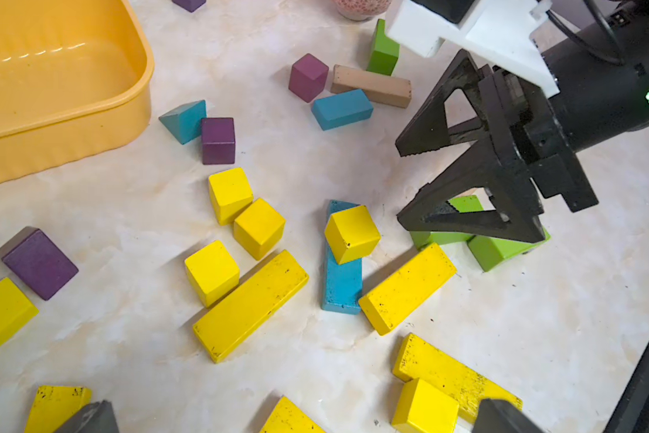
Prompt: Putting the yellow bar at (238, 314) into the spot the yellow cube at (426, 414) currently occupies means moving it which way in the image, left or right?
Response: right

Prompt: If a person looks straight into the lens, is the yellow bar at (238, 314) on their right side relative to the yellow cube at (426, 414)?
Response: yes

Prompt: Turn the image upside down: which of the yellow cube at (426, 414) or the yellow bar at (238, 314) would now appear lower?
Response: the yellow bar

